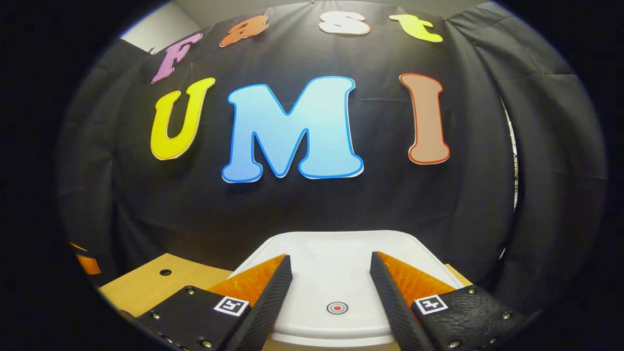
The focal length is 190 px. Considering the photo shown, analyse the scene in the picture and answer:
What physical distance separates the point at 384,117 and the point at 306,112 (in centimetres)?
18.9

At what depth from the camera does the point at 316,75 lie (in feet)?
1.39

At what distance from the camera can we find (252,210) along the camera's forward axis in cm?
45.8

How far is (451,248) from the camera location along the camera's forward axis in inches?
17.41

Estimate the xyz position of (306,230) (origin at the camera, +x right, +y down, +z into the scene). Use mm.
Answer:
(-17, 158, 451)

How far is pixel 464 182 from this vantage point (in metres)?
0.42

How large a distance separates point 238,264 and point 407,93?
2.503ft

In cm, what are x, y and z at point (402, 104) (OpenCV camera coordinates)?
(22.8, -21.3, 40.0)

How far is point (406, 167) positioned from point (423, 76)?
323 mm

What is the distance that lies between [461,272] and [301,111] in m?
0.81

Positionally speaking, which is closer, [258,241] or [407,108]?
[407,108]

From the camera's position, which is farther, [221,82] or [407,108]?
[221,82]

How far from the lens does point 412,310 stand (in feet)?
0.18

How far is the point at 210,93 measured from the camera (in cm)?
45.1

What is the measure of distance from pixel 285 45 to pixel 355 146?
1.432ft

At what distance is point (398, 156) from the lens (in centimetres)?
41.5

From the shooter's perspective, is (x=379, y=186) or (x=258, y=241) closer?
(x=379, y=186)

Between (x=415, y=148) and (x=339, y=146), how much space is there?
0.20 meters

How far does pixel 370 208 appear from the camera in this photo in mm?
435

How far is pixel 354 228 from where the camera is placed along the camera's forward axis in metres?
0.44

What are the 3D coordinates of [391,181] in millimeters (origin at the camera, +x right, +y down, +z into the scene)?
(196, 16, 424)
